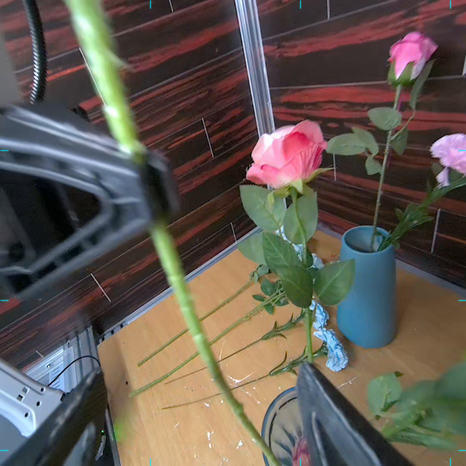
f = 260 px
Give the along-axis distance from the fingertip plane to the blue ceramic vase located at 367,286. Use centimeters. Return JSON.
{"result_cm": 29.1}
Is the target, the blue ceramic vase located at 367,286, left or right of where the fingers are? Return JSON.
{"result": "right"}
